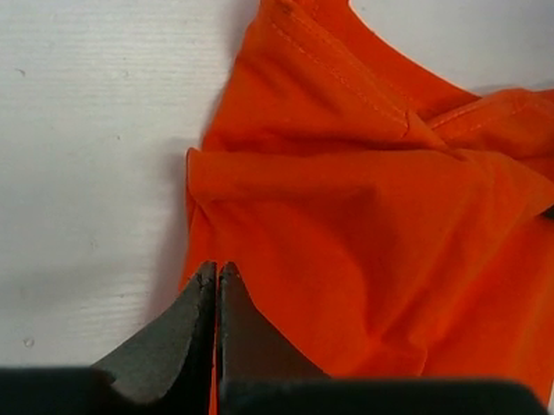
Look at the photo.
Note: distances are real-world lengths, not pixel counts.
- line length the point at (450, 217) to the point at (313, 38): 8.9 cm
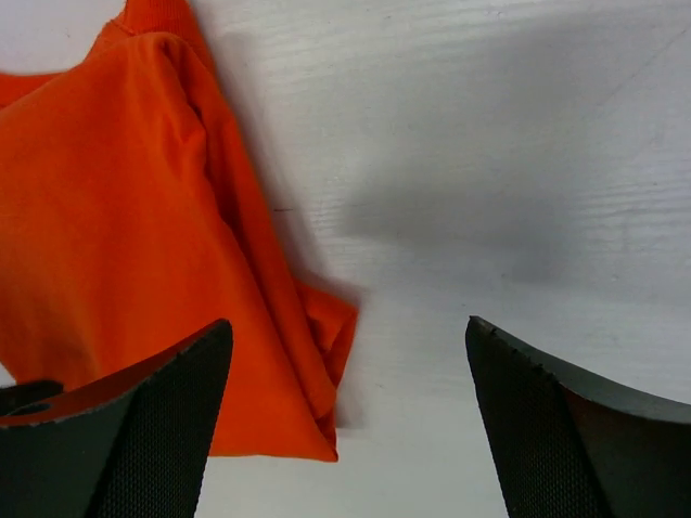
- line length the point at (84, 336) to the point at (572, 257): 22.9 cm
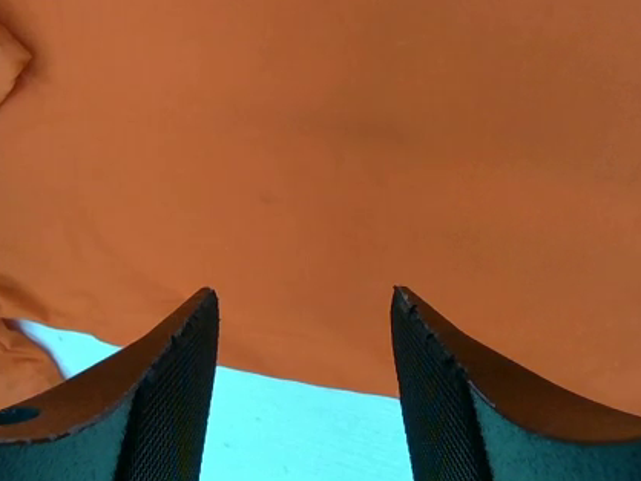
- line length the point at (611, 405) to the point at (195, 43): 22.5 cm
